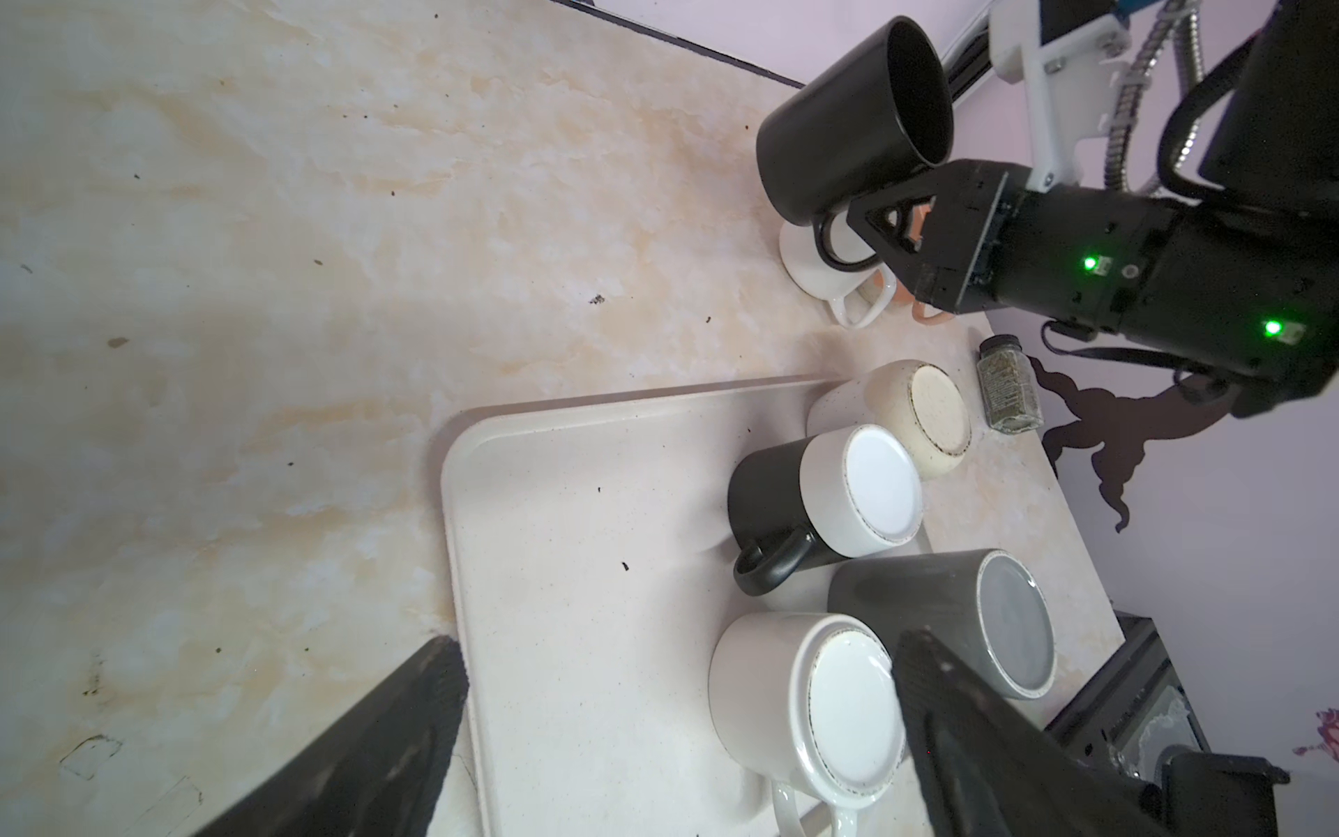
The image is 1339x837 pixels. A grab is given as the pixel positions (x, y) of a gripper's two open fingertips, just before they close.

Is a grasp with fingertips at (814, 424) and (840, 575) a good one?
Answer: Yes

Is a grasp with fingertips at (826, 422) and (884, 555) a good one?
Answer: Yes

